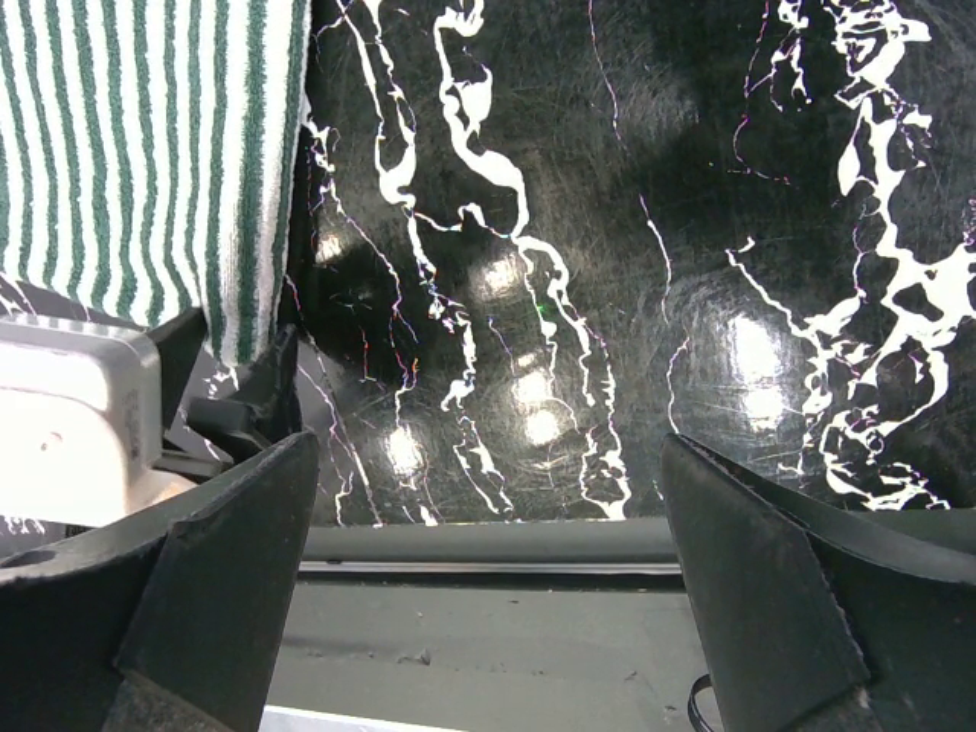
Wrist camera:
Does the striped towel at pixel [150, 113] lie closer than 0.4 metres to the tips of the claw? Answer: yes
